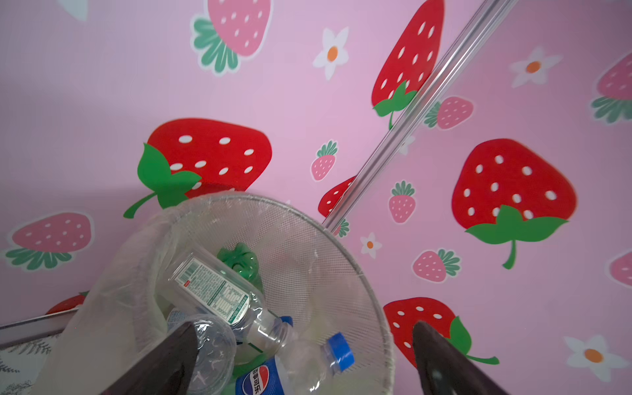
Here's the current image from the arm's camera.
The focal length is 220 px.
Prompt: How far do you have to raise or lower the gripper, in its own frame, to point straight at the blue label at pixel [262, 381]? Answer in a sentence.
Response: Nudge it 152 mm down.

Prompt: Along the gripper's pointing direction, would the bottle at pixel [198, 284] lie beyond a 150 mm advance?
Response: No.

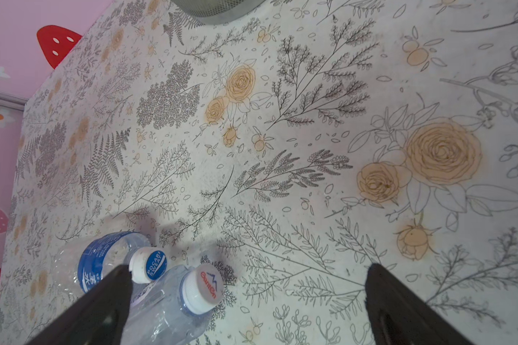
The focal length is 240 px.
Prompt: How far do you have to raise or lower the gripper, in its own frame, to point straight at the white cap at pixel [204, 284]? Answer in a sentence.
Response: Nudge it 95 mm down.

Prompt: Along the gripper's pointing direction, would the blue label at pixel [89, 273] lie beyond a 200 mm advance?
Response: No.

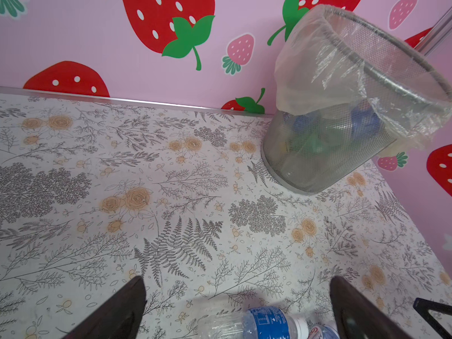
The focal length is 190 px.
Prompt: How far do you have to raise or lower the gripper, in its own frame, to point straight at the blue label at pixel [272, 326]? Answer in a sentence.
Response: Nudge it 199 mm down.

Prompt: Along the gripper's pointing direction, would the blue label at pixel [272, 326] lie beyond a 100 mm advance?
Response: No.

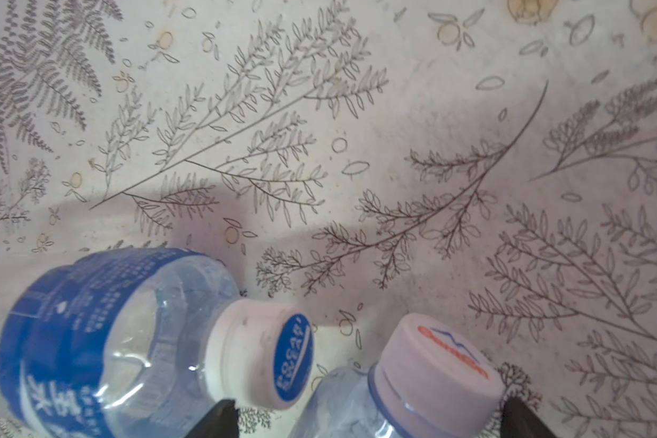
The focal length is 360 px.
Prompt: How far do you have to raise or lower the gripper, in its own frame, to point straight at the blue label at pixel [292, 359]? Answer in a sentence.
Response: Nudge it 1 mm up.

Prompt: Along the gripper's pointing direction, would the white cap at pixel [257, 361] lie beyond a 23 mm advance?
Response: No.

